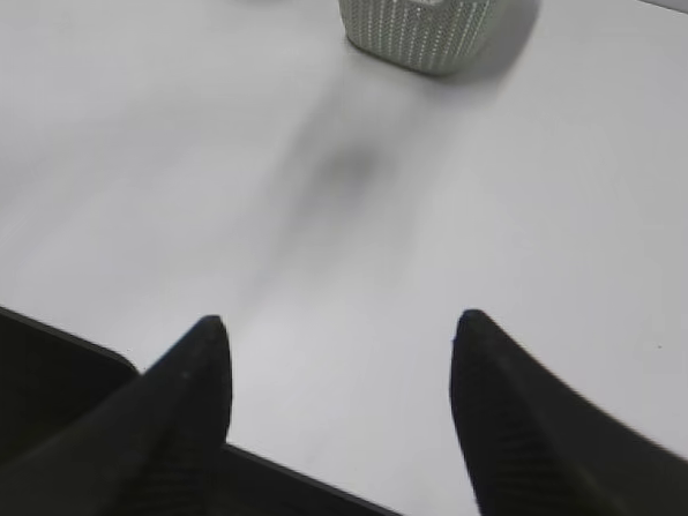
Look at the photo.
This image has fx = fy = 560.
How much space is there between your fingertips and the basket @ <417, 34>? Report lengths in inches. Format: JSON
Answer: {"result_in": 16.1}
